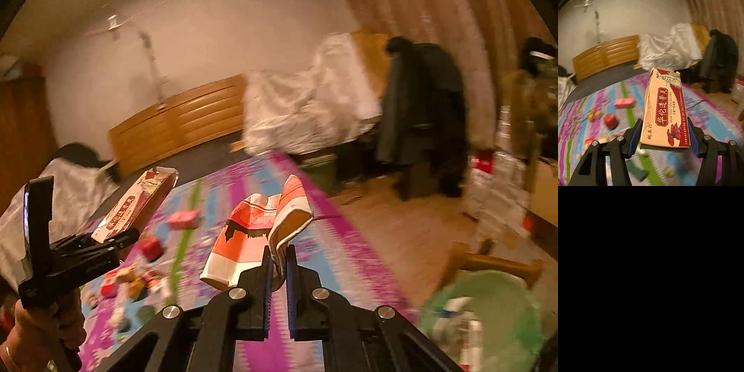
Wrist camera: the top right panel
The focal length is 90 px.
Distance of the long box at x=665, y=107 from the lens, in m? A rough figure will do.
0.11 m
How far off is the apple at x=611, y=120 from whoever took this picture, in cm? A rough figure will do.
37 cm
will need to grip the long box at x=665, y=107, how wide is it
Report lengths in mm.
50 mm
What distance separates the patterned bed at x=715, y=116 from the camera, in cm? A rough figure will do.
38 cm
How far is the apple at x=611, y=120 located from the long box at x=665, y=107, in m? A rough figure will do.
0.38 m
